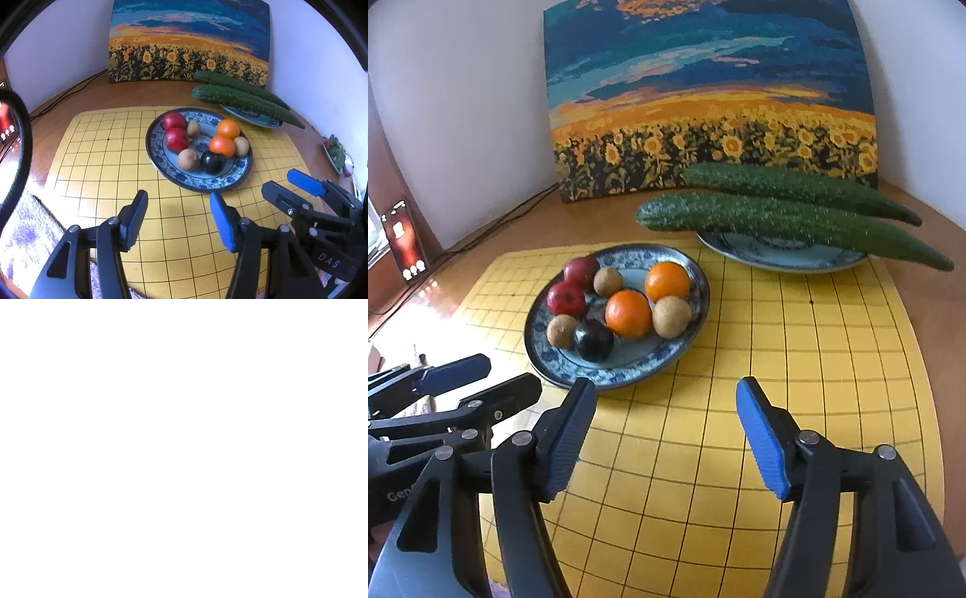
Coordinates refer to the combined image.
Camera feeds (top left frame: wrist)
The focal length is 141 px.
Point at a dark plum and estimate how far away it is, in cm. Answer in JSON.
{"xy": [212, 161], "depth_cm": 15.1}
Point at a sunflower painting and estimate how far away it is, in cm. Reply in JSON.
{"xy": [188, 41], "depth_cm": 27.5}
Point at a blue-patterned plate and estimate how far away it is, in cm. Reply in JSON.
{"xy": [230, 181], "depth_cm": 15.6}
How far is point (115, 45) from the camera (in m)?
0.247
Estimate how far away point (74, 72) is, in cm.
27.4
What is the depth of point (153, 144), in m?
0.178
